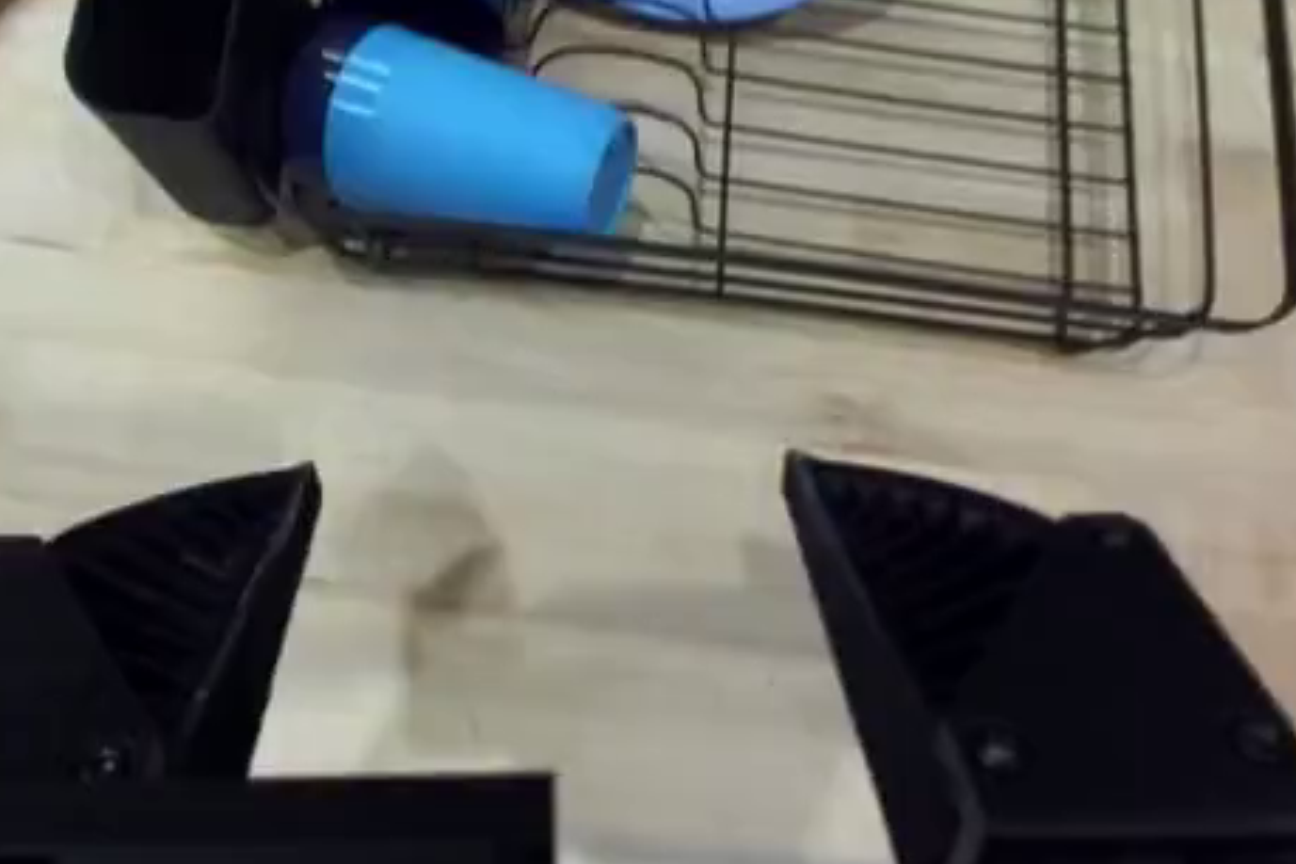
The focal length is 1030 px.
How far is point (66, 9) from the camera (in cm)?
49.0
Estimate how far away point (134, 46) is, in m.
0.38
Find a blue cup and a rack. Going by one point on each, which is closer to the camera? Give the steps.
Blue cup: at (433, 136), depth: about 37.6 cm
Rack: at (936, 162), depth: about 49.6 cm
Depths: 37.6 < 49.6
Closer to the camera: blue cup
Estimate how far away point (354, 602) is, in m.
0.43
